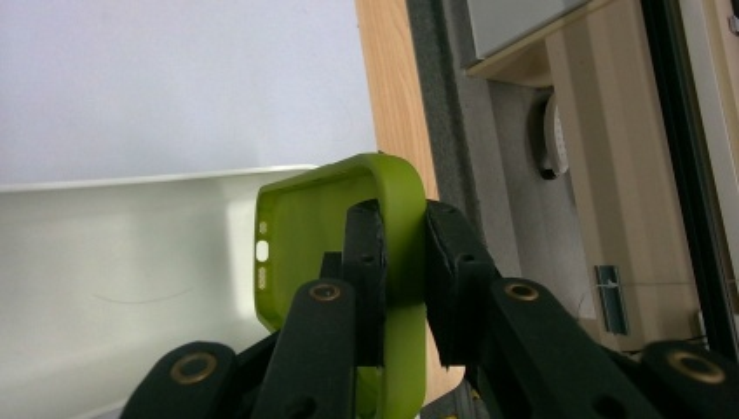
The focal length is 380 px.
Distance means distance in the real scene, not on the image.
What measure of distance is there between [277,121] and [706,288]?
876 millimetres

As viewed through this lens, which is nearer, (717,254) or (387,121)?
(387,121)

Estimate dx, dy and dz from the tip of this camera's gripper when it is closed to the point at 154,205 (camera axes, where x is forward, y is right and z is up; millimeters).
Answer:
(137, -151, 9)

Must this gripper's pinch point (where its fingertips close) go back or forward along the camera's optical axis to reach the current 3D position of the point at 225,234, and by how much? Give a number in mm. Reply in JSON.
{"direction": "forward", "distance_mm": 162}

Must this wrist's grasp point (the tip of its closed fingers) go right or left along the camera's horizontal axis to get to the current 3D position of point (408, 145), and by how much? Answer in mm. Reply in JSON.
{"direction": "right", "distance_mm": 36}

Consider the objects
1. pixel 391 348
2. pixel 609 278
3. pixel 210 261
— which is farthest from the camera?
pixel 609 278

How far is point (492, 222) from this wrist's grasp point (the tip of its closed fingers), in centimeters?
147.4

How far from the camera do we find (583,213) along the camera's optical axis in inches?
48.18

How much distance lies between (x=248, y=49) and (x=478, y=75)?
1434 millimetres

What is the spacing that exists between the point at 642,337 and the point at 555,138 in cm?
89.4

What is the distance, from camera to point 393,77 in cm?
42.7

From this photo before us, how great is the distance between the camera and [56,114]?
0.23 meters

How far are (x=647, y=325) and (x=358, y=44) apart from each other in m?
1.20

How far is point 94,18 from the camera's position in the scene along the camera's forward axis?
24.5cm

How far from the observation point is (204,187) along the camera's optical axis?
27.1cm

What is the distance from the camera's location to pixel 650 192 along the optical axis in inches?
42.27

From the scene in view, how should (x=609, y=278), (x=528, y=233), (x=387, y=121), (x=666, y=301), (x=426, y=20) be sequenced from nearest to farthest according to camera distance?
1. (x=387, y=121)
2. (x=666, y=301)
3. (x=609, y=278)
4. (x=426, y=20)
5. (x=528, y=233)

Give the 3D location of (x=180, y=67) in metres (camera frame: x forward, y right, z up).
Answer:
(0.273, -0.137, 0.103)

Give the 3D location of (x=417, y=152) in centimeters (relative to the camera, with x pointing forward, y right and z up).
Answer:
(43.5, 5.6, 6.4)

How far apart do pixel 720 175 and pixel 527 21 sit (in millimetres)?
742

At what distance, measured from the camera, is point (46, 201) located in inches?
8.55

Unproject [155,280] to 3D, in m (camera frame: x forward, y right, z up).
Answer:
(0.245, -0.138, -0.046)

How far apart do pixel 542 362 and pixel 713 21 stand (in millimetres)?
1309

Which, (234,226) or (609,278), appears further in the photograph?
(609,278)

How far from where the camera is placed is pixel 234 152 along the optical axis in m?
0.29

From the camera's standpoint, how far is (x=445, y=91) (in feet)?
4.76

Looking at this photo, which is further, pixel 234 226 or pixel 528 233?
pixel 528 233
